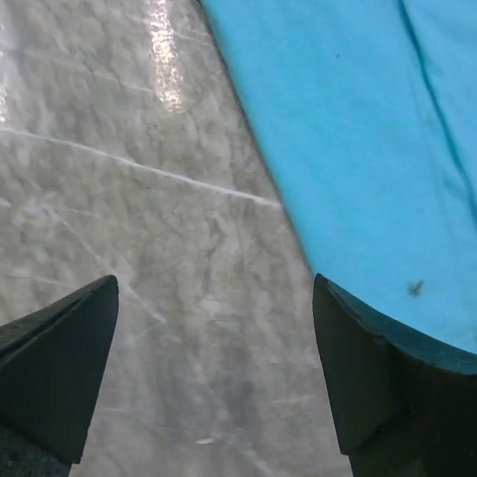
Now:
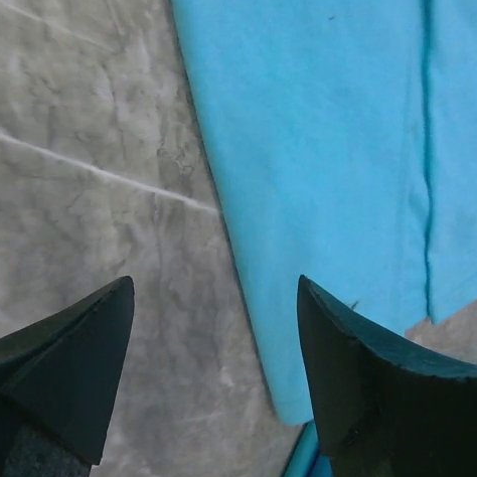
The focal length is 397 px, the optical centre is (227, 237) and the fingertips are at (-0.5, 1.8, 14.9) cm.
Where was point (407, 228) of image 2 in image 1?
[451, 210]
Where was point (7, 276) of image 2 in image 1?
[136, 261]
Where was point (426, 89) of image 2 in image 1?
[431, 92]
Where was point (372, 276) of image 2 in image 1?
[431, 256]
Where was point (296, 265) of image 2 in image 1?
[355, 247]
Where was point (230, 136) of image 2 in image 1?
[279, 145]
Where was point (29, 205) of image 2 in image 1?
[149, 208]
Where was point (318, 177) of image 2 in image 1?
[356, 170]
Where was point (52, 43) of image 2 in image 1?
[159, 103]
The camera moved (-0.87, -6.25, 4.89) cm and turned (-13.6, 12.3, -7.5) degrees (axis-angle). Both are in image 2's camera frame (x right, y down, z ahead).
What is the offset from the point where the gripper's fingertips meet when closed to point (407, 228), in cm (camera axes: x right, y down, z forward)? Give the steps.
Same point in image 1: (451, 210)
Lens distortion: small
Corrected for the turn = (451, 210) rotated by (13.6, -12.3, 7.5) degrees = (362, 142)
Disparity in y = 142 − 228 = -86 px
Pixels from centre = 142 − 237 = -95 px
Depth = (focal length × move down − pixels from centre × move ahead) ÷ disparity = (397 × (-6.25) − (-95) × 4.89) ÷ (-86) = (-2481.25 − (-464.55)) ÷ (-86) = -2016.7 ÷ (-86) = 23.4 cm
Right of the camera = (x − centre x) × depth ÷ focal length = (407 − 227) × 23.4 ÷ 397 = 10.6 cm
Down from the camera = (y − centre y) × depth ÷ focal length = (228 − 237) × 23.4 ÷ 397 = -0.5 cm
Offset = (right, down, depth) − fingertips = (10.6, -0.5, 23.4) − (-0.5, 1.8, 14.9) = (11.1, -2.3, 8.5) cm
Is that point where the fingertips would close? no
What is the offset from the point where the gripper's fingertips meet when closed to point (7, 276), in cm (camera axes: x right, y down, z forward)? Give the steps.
Same point in image 1: (136, 261)
Lens distortion: small
Corrected for the turn = (136, 261) rotated by (13.6, -12.3, 7.5) degrees = (41, 145)
Disparity in y = 145 − 276 = -131 px
Pixels from centre = 145 − 237 = -92 px
Depth = (focal length × move down − pixels from centre × move ahead) ÷ disparity = (397 × (-6.25) − (-92) × 4.89) ÷ (-131) = (-2481.25 − (-449.88)) ÷ (-131) = -2031.37 ÷ (-131) = 15.5 cm
Right of the camera = (x − centre x) × depth ÷ focal length = (7 − 227) × 15.5 ÷ 397 = -8.6 cm
Down from the camera = (y − centre y) × depth ÷ focal length = (276 − 237) × 15.5 ÷ 397 = 1.5 cm
Offset = (right, down, depth) − fingertips = (-8.6, 1.5, 15.5) − (-0.5, 1.8, 14.9) = (-8.1, -0.3, 0.6) cm
Is that point where the fingertips would close? no
